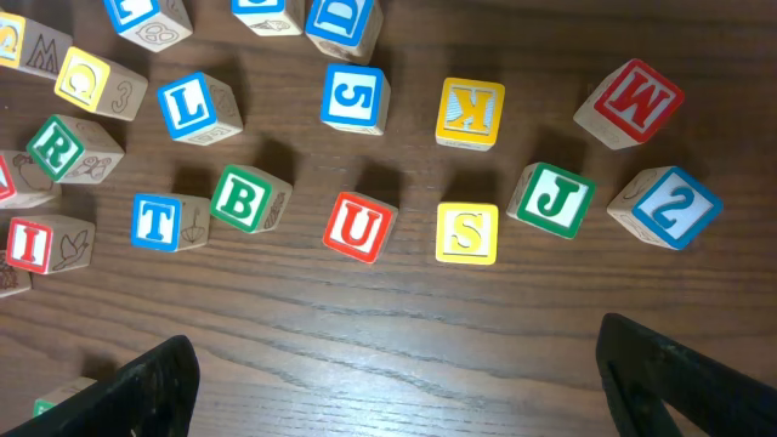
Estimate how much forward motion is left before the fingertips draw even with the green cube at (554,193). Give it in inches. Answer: Around 4.2 inches forward.
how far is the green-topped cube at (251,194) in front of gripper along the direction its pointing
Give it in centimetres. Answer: The green-topped cube at (251,194): 12.7 centimetres.
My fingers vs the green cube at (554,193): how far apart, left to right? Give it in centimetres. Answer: It's 8.1 centimetres to the right.
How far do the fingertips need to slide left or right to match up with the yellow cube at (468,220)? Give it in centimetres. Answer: Just about 4.1 centimetres to the right.
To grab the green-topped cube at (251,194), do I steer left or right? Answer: Left, no doubt.
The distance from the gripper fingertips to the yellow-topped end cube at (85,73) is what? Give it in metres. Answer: That's about 0.245 metres.
